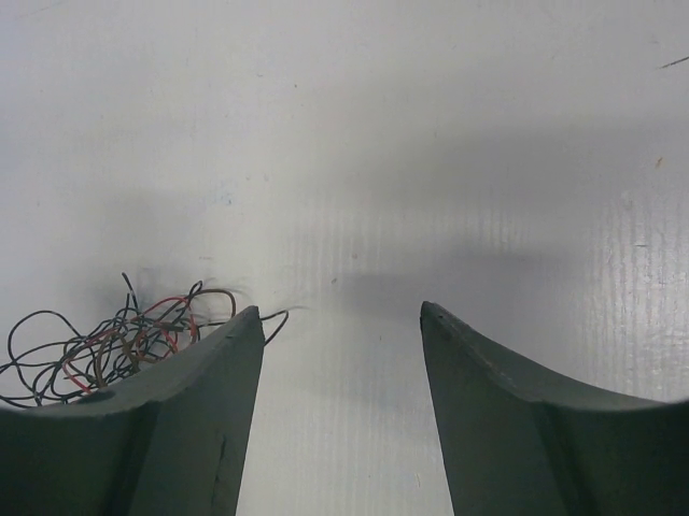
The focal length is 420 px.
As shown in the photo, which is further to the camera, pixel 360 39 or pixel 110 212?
pixel 110 212

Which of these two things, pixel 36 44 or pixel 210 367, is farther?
pixel 36 44

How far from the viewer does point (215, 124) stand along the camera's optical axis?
9.68 inches

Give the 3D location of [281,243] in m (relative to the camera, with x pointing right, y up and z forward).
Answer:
(-0.032, 0.006, 0.227)

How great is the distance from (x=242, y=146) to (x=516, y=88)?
5.64 inches

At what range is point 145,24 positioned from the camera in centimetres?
27.4

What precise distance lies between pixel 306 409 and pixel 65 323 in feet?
0.682

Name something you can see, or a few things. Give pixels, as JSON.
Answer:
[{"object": "cables", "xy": [107, 344]}]

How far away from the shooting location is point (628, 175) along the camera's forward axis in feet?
0.522

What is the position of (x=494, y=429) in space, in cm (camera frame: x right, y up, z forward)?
(2.9, -3.3, 7.7)

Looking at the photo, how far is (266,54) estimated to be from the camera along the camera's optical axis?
235 millimetres

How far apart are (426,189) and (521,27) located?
0.254ft

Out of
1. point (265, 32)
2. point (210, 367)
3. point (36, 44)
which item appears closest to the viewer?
point (210, 367)

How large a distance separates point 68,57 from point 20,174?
10.1cm

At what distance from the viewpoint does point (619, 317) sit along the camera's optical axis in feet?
0.531

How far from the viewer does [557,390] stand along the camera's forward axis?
0.071 m

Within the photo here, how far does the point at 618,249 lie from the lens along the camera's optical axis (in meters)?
0.161

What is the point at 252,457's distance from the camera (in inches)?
9.68
